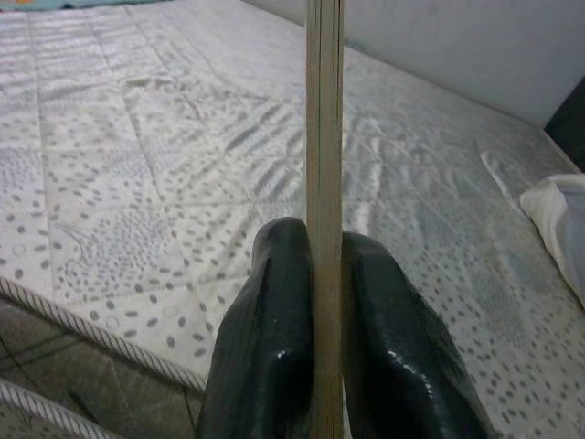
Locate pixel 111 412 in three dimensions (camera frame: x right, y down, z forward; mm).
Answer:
(-129, 135, 259)

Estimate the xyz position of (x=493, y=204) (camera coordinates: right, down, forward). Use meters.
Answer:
(0.362, -0.026, 0.687)

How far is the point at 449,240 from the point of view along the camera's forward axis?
1.712 ft

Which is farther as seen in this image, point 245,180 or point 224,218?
point 245,180

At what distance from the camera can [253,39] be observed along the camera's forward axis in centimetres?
100.1

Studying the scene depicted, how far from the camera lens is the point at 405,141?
2.552ft

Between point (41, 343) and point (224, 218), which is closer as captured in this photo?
point (41, 343)

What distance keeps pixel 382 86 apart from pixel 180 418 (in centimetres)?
102.6

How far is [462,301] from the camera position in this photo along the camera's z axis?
42.2cm

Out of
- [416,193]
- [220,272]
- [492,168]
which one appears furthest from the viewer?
[492,168]

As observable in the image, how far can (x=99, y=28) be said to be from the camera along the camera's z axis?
705 millimetres

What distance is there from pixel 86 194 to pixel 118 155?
8.0 centimetres

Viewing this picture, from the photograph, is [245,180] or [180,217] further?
[245,180]

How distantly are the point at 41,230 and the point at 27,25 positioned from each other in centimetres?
50.0

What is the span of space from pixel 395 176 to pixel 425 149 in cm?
20.3

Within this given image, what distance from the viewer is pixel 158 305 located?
0.947 feet

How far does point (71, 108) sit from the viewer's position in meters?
0.46

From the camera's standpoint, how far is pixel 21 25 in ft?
1.98

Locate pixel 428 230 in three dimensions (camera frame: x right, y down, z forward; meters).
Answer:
(0.183, 0.017, 0.521)

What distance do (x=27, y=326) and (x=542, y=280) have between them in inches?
23.82

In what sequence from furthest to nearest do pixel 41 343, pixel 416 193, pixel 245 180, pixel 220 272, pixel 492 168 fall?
pixel 492 168 → pixel 416 193 → pixel 245 180 → pixel 220 272 → pixel 41 343

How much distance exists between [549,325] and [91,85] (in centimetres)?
68.0

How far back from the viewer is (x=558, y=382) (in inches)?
15.02
